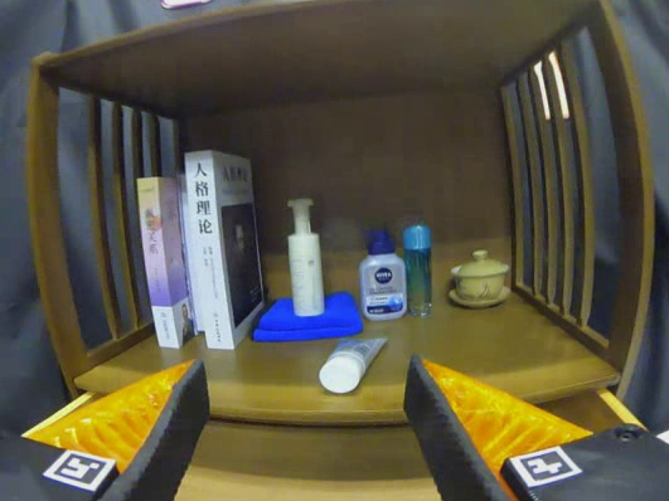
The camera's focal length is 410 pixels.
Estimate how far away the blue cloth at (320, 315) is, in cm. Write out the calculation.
Actual span ≈ 12.7 cm
Opposite edges: (258, 322), (358, 312)
Span in the image = √((358 - 258)² + (322 - 312)²) = 100 px
Depth = focal length × actual span / span in the image = 410 × 12.7 / 100 = 52.1 cm
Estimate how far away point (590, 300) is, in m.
0.356
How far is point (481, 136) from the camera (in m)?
0.603
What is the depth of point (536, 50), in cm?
41.1
